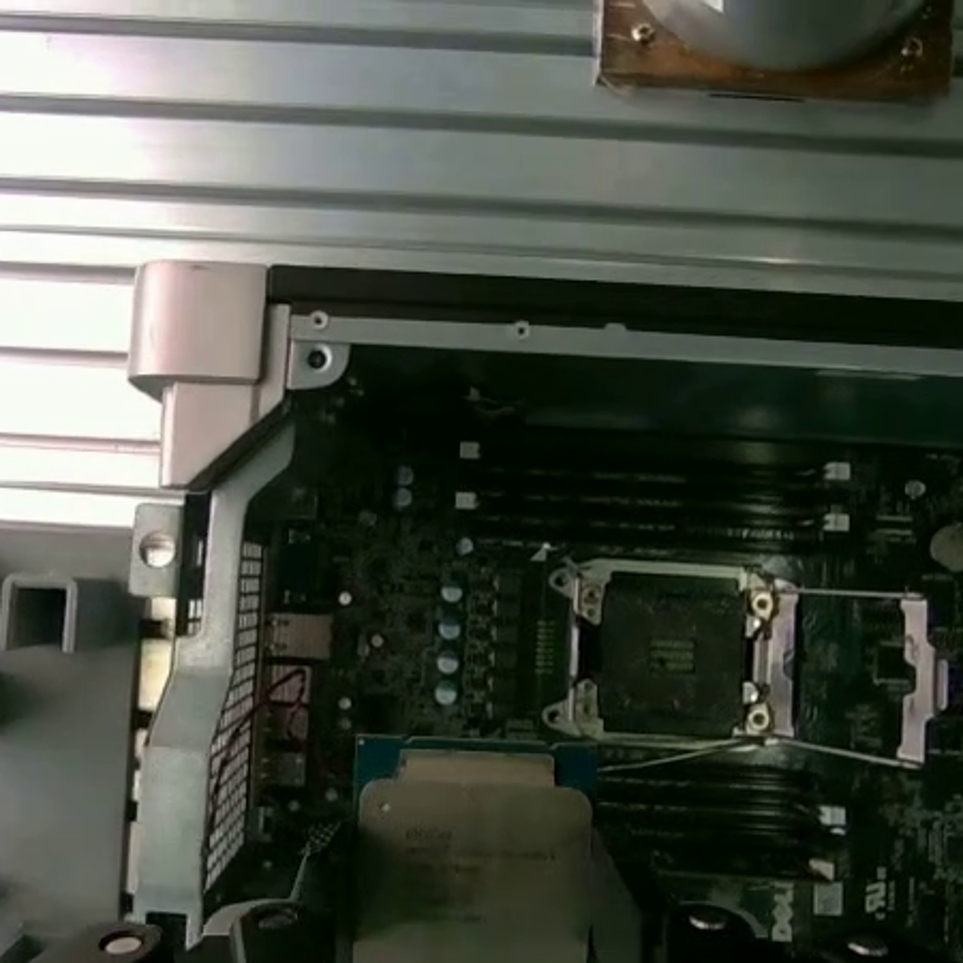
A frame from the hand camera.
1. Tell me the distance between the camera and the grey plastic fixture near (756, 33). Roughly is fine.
Roughly 14 inches from the viewpoint.
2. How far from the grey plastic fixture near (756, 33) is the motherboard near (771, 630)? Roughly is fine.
I get 10 inches.
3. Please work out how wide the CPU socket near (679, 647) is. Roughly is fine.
3 inches wide.
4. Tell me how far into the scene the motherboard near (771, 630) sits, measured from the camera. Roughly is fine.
The depth is 13 inches.
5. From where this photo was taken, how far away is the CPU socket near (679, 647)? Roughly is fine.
Around 14 inches.
